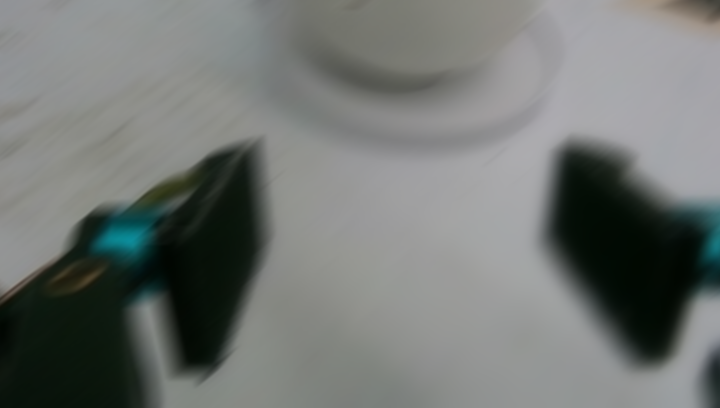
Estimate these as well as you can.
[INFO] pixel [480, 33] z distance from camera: 20.0 centimetres
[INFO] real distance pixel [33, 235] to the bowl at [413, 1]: 18.1 centimetres
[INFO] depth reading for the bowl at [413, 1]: 18.1 centimetres
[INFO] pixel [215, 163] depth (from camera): 9.9 centimetres
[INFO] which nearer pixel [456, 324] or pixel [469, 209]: Pixel [456, 324]
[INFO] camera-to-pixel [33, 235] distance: 19.6 centimetres
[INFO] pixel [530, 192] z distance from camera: 21.9 centimetres
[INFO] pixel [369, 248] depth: 19.6 centimetres
